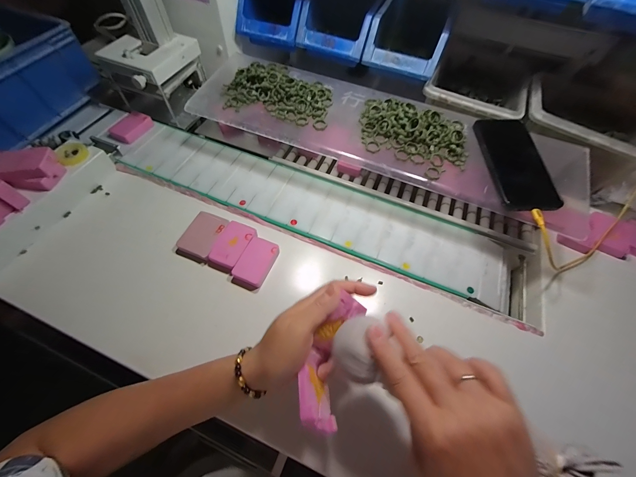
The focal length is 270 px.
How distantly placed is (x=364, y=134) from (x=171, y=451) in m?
0.57

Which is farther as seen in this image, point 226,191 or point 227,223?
point 226,191

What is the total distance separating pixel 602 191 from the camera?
466 millimetres

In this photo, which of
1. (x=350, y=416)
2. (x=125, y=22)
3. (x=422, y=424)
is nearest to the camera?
(x=422, y=424)

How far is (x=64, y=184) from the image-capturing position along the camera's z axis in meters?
0.42

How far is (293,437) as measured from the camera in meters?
0.30

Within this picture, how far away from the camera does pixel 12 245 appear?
38.0 centimetres

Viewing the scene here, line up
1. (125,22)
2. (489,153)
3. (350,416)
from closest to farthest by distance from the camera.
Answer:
(350,416), (489,153), (125,22)

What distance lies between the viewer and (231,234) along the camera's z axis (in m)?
0.41

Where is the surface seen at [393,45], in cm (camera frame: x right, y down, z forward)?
(14.2, -36.2, 50.6)

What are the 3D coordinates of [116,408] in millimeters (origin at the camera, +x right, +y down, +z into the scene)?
(-193, 163, 258)

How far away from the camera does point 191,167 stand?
0.49m

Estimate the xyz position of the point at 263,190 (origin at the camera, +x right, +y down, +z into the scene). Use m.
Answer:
(-0.095, -0.083, 0.468)

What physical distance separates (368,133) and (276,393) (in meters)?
0.38

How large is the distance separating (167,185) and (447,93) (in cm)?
50.1

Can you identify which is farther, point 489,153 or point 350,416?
point 489,153

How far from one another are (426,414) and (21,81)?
74.8cm

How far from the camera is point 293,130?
1.378 feet

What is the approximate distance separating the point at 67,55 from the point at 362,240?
650 millimetres

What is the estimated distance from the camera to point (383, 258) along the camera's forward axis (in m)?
0.41

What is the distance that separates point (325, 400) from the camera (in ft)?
0.85

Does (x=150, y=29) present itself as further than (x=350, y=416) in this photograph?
Yes

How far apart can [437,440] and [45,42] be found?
78.8 centimetres
